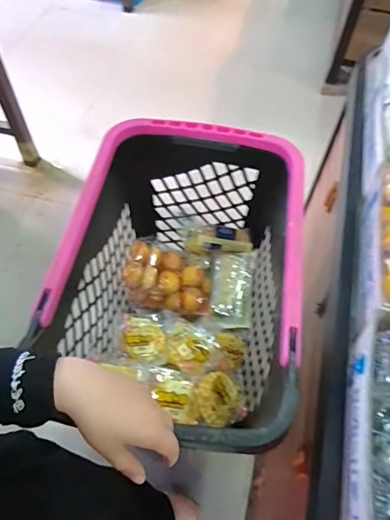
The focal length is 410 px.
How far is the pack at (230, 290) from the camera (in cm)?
91.2
